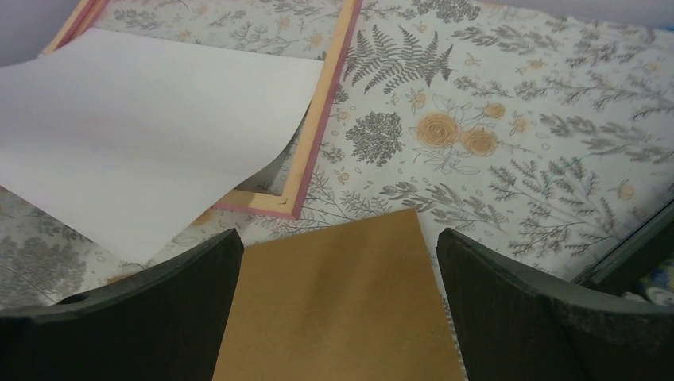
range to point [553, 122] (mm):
313
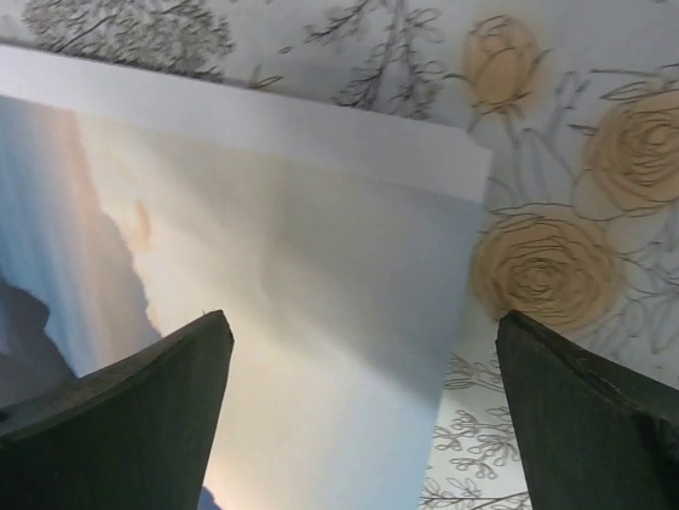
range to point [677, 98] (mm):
108
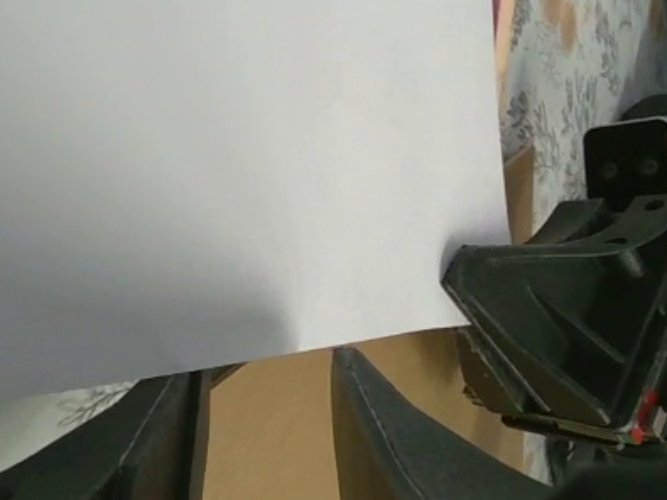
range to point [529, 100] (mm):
378
